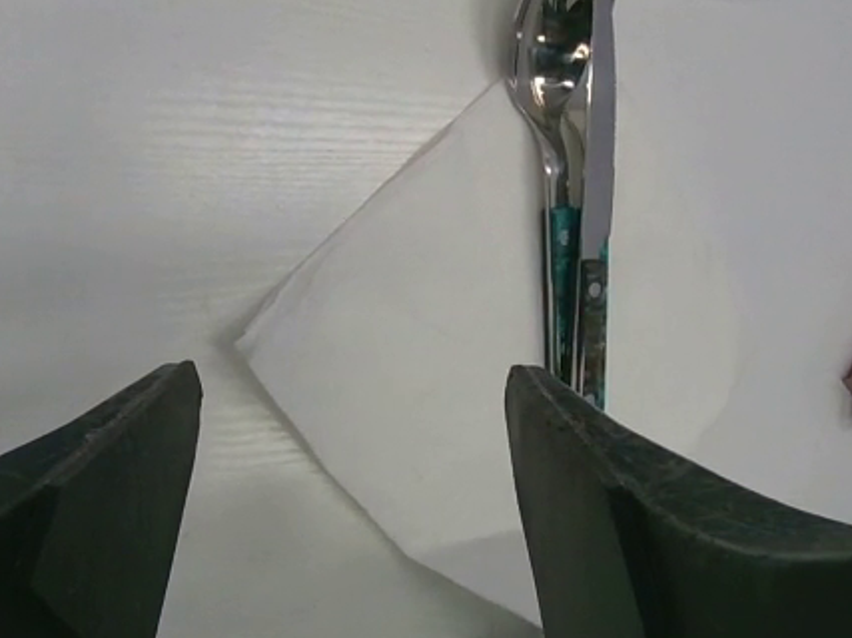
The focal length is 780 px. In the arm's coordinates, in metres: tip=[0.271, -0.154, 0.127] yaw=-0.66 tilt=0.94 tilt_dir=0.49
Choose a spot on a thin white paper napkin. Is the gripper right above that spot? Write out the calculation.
Thin white paper napkin: at (384, 347)
Spot straight below the gripper: (189, 328)
Offset right in the image ≈ 0.071 m
Offset up in the image ≈ -0.012 m
Image right, in the arm's axes = (cos(yaw), sin(yaw)) = (cos(-0.66), sin(-0.66)) = (0.790, -0.613)
Image up, in the arm's axes = (-sin(yaw), cos(yaw)) = (0.613, 0.790)
Move = offset right × image right + offset up × image up = 0.071 × (0.790, -0.613) + (-0.012) × (0.613, 0.790) = (0.049, -0.053) m
New position = tip + move = (0.271, -0.154) + (0.049, -0.053) = (0.320, -0.207) m
Distance to move = √(0.049² + (-0.053)²) = 0.072 m
Lined up (within 0.02 m)? 0.072 ≥ 0.02, so no
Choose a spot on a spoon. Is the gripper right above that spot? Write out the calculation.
Spoon: at (551, 22)
Spot straight below the gripper: (189, 328)
Offset right in the image ≈ 0.132 m
Offset up in the image ≈ 0.109 m
Image right, in the arm's axes = (cos(yaw), sin(yaw)) = (cos(-0.66), sin(-0.66)) = (0.790, -0.613)
Image up, in the arm's axes = (-sin(yaw), cos(yaw)) = (0.613, 0.790)
Move = offset right × image right + offset up × image up = 0.132 × (0.790, -0.613) + 0.109 × (0.613, 0.790) = (0.171, 0.005) m
New position = tip + move = (0.271, -0.154) + (0.171, 0.005) = (0.442, -0.149) m
Distance to move = √(0.171² + 0.005²) = 0.171 m
Lined up (within 0.02 m)? 0.171 ≥ 0.02, so no
